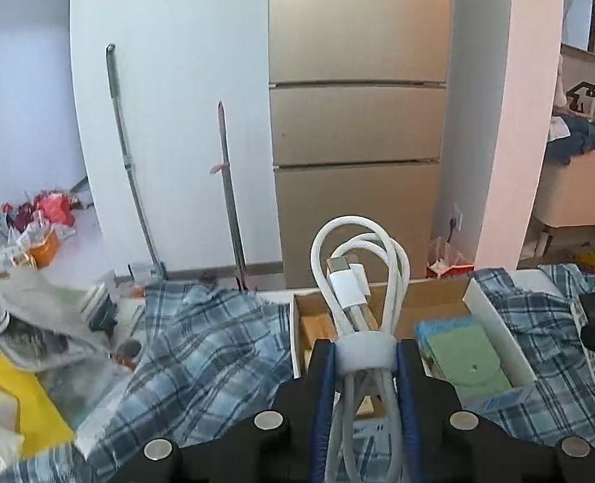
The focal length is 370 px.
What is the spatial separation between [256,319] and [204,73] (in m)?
1.242

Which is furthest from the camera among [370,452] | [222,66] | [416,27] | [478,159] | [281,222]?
[222,66]

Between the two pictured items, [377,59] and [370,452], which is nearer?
[370,452]

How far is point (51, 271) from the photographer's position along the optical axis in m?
2.004

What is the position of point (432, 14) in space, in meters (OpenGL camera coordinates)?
(0.350, 0.657, -0.854)

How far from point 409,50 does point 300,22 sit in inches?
12.38

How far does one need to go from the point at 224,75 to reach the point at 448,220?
1.173 m

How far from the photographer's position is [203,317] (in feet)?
1.455

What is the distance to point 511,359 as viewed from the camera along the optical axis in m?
0.340

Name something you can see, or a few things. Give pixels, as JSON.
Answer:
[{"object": "coiled white charging cable", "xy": [360, 323]}]

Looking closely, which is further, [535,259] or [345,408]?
[535,259]

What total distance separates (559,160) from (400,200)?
2.324 ft

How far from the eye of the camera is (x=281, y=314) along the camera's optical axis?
467 millimetres

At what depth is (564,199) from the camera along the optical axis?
1.225 metres

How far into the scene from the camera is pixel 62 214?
2.384 metres

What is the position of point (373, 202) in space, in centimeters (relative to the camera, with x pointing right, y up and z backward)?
(23.6, 12.4, -113.6)

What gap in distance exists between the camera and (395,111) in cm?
99.9

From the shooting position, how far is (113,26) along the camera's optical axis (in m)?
1.229
